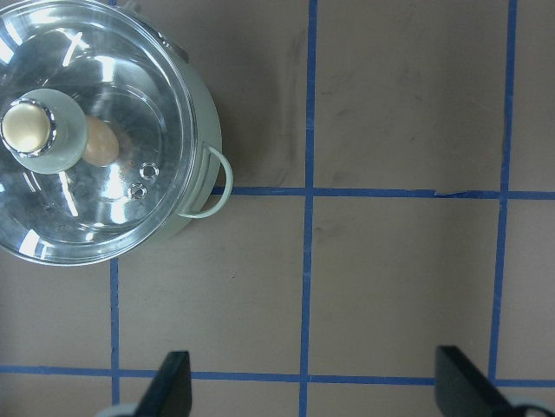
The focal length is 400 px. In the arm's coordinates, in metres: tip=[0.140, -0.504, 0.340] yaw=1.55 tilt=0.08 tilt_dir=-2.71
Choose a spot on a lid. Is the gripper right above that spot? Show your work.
Lid: at (130, 113)
Going straight down, the gripper lands at: (299, 248)
Offset right in the image: about -0.187 m
Offset up in the image: about 0.160 m
Image right, in the arm's axes = (cos(yaw), sin(yaw)) = (cos(1.55), sin(1.55)) = (0.021, 1.000)
Image up, in the arm's axes = (-sin(yaw), cos(yaw)) = (-1.000, 0.021)
Move = offset right * image right + offset up * image up = -0.187 * (0.021, 1.000) + 0.160 * (-1.000, 0.021) = (-0.164, -0.184) m
Goal = tip + move = (0.140, -0.504) + (-0.164, -0.184) = (-0.024, -0.688) m
Distance to move = sqrt((-0.164)^2 + (-0.184)^2) = 0.246 m
Lined up (within 0.02 m)? 0.246 >= 0.02, so no
